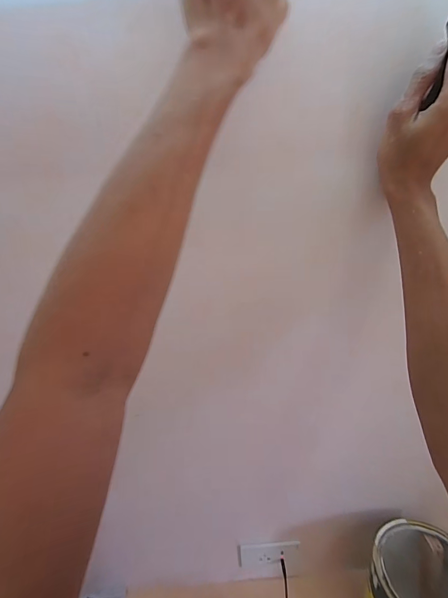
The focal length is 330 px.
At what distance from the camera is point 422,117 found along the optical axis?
29.6 centimetres

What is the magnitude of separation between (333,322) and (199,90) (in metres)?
0.593

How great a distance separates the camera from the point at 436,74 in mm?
293

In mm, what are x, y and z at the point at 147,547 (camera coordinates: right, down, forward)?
(-168, 547, 720)

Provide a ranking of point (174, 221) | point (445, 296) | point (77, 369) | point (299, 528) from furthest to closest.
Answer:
point (299, 528) > point (445, 296) > point (174, 221) > point (77, 369)

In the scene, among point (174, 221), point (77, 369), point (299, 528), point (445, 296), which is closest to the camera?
point (77, 369)

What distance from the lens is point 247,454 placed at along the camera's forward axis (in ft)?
2.489

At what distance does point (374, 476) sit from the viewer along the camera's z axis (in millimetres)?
682

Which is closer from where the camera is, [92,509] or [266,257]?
[92,509]

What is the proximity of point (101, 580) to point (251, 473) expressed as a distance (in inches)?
15.39

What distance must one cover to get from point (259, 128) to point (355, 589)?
0.875 metres

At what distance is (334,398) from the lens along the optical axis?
0.735m

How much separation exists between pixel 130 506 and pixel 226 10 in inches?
33.86

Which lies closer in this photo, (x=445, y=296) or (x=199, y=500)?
(x=445, y=296)

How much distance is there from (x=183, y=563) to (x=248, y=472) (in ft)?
0.765

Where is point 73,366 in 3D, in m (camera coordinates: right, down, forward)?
(-0.076, 0.034, 0.165)

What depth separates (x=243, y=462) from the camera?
75.7 centimetres

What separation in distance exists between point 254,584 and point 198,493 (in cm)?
20.0

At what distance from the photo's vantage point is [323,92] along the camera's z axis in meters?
0.494

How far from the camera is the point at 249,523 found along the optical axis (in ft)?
2.359

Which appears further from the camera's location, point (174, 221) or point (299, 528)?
point (299, 528)

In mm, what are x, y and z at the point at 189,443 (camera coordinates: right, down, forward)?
(-80, 338, 766)

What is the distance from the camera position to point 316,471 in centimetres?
71.9
